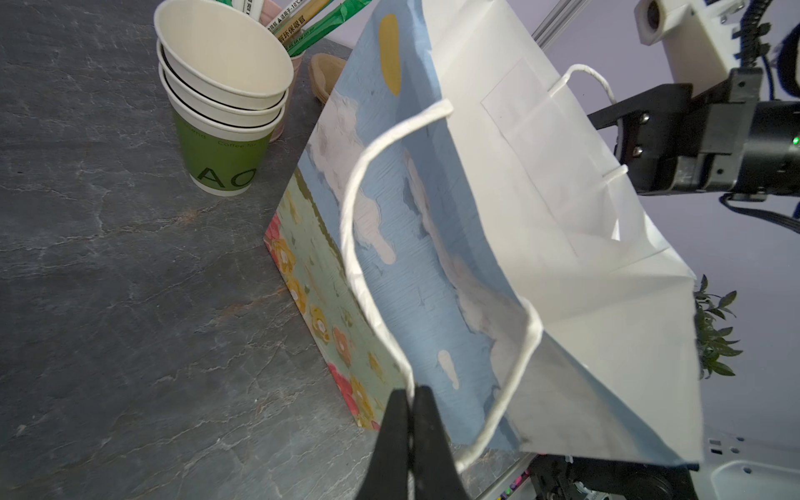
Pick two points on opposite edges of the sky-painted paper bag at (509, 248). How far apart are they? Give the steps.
Actual size: about 27.8 cm
Opposite edges: (328, 365), (625, 175)
Size in pixels = sqrt((625 - 328)^2 + (365 - 175)^2) = 353 px
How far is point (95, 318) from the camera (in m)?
0.22
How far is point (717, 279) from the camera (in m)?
0.51
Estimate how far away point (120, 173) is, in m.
0.26
